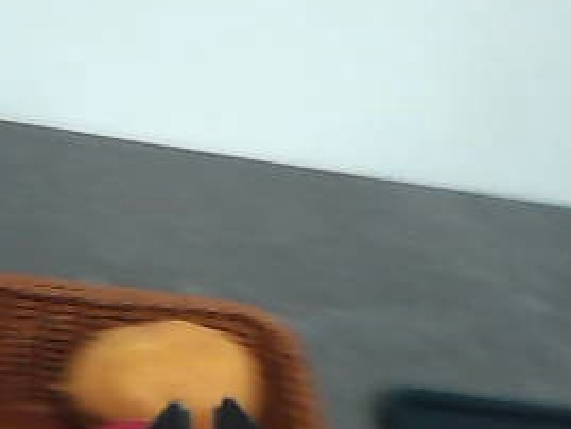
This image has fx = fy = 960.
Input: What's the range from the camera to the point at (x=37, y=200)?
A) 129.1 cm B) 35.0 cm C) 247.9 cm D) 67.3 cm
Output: D) 67.3 cm
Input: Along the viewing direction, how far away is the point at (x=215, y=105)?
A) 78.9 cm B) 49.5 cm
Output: A) 78.9 cm
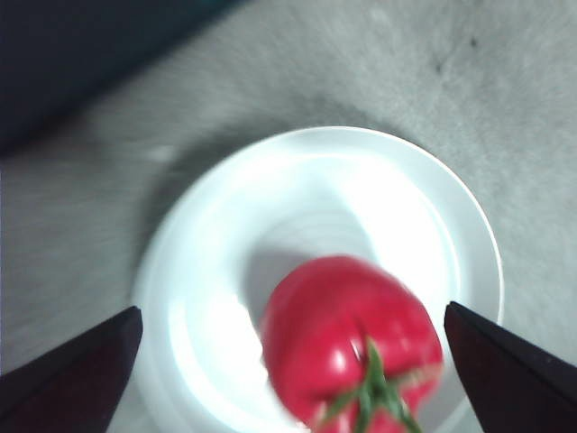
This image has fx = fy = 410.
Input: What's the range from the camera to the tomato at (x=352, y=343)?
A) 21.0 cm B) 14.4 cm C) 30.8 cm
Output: B) 14.4 cm
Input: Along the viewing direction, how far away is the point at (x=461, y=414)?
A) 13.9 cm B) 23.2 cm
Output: B) 23.2 cm
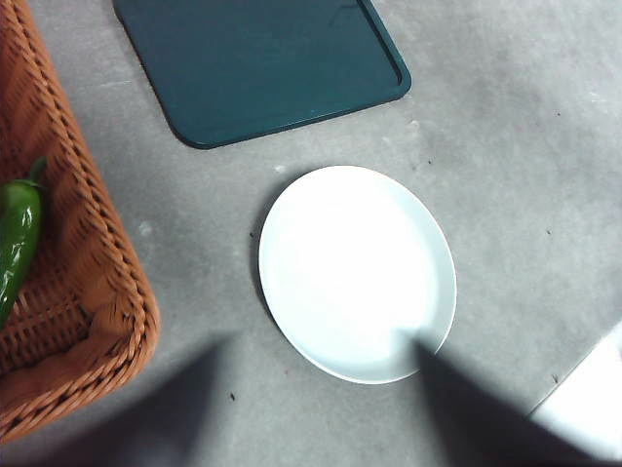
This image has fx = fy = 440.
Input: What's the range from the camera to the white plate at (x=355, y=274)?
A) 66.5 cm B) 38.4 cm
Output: B) 38.4 cm
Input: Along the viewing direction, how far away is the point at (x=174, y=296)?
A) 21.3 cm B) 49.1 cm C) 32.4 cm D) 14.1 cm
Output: C) 32.4 cm
